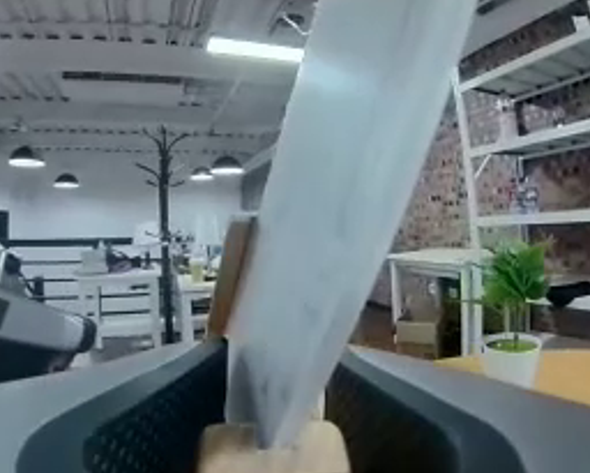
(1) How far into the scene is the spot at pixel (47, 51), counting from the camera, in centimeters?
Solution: around 274.3 centimeters
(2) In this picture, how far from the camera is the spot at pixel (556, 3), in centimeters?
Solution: around 172.4 centimeters
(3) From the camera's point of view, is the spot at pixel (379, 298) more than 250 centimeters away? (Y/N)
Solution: Y
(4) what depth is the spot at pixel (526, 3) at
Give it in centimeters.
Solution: around 192.5 centimeters
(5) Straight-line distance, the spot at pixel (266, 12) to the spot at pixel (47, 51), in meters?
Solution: around 2.313 meters
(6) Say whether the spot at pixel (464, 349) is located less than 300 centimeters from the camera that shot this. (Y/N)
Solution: Y
